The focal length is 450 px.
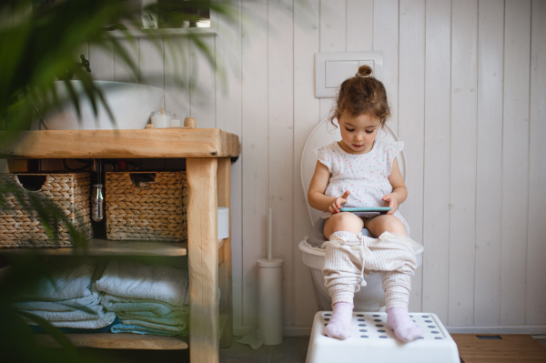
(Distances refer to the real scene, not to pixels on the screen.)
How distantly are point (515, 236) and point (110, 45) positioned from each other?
1851 millimetres

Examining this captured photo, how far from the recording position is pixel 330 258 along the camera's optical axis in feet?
3.92

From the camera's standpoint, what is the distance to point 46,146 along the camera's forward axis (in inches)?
50.5

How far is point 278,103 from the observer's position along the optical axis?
1.76 meters

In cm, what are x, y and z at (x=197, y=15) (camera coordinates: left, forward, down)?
(4, 21, -8)

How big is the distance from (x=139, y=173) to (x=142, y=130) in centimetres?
27

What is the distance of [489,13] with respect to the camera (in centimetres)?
169

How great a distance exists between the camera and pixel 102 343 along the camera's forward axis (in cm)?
139

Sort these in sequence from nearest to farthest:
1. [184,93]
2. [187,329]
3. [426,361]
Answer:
[184,93] < [426,361] < [187,329]

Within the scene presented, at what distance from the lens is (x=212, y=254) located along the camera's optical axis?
136 cm

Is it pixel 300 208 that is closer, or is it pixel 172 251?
pixel 172 251

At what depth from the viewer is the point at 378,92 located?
1.42 m

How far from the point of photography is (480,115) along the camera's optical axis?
5.62 ft

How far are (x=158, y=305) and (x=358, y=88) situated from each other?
0.92 m

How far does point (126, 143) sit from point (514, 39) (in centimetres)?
145

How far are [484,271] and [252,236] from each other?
0.92 metres

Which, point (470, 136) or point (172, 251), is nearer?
point (172, 251)

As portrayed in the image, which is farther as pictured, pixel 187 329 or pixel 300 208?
pixel 300 208

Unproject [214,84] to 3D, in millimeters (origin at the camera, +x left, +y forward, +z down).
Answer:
(229, 1749, -379)

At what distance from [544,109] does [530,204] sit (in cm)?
36

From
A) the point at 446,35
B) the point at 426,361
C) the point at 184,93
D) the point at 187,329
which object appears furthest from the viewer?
the point at 446,35

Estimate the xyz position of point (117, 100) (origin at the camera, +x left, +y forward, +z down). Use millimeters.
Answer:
(469, 1357, -245)

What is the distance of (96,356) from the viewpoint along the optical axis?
0.20m
